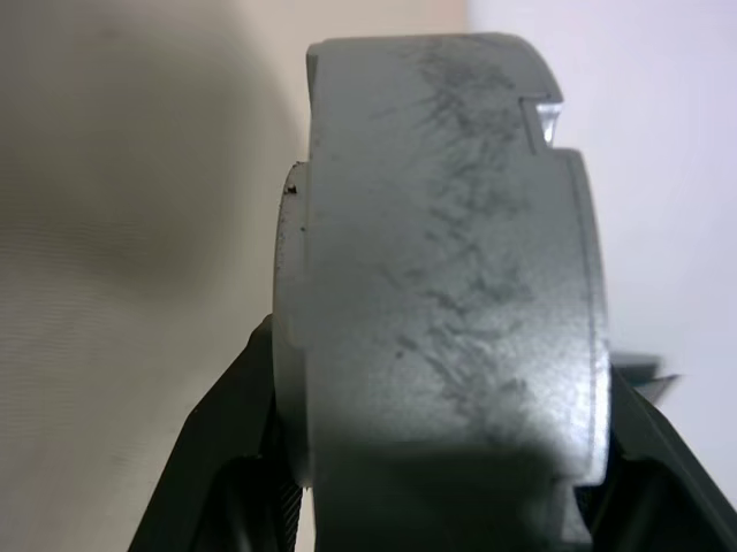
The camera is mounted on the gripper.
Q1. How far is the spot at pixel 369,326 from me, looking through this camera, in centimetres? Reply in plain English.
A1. The camera is separated from the spot at pixel 369,326 by 5.4 cm.

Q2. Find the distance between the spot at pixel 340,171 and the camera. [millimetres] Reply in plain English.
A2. In this image, the depth of the spot at pixel 340,171 is roughly 59 mm.

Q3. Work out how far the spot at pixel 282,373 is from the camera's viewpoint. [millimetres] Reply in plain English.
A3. From the viewpoint of this photo, the spot at pixel 282,373 is 61 mm away.

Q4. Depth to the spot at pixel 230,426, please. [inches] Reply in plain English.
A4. Relative to the camera, the spot at pixel 230,426 sits at a depth of 2.5 in.

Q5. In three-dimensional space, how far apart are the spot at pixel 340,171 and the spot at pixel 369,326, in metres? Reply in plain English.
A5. The straight-line distance between the spot at pixel 340,171 and the spot at pixel 369,326 is 0.020 m.

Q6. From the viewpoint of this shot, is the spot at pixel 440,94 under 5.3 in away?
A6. yes

